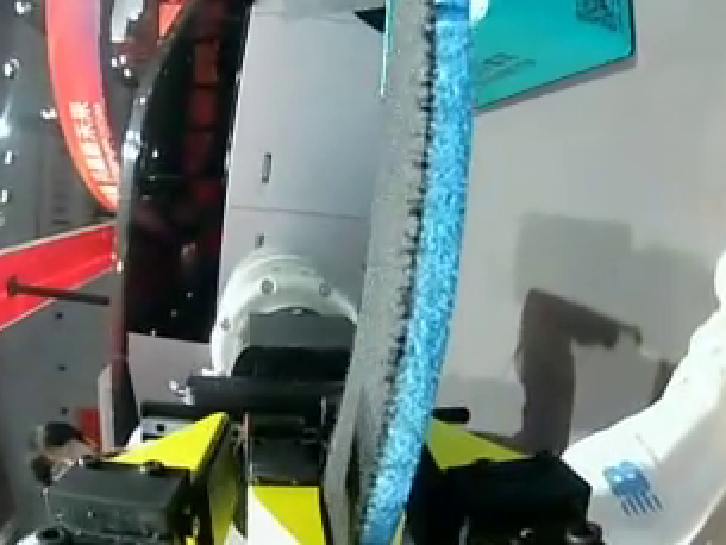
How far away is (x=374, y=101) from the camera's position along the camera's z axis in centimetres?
254.2

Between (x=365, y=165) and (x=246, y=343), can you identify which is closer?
(x=246, y=343)

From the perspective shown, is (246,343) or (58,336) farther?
(58,336)

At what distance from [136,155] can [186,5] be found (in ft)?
2.803

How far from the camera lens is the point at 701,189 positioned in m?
0.287

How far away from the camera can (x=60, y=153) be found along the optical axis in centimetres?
571.7

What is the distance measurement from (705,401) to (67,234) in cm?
702.8

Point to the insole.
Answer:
(412, 117)

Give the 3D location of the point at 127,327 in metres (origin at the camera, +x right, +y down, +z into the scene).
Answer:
(-1.299, 0.321, 2.576)

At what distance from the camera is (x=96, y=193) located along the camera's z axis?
18.923 feet

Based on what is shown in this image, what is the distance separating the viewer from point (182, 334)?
2.638m

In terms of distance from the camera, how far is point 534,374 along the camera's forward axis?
50.1 centimetres

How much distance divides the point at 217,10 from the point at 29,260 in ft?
16.168

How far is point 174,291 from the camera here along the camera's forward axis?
8.515 feet

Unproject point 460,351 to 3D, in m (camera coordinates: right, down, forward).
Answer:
(0.141, 0.113, 0.710)

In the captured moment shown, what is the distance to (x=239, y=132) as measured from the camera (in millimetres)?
2432

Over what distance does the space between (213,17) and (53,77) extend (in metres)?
4.559

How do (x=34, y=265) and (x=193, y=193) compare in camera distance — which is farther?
(x=34, y=265)
